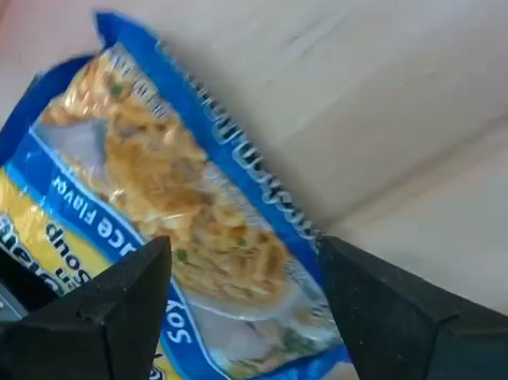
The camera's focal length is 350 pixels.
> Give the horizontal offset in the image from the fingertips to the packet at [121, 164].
left 4cm
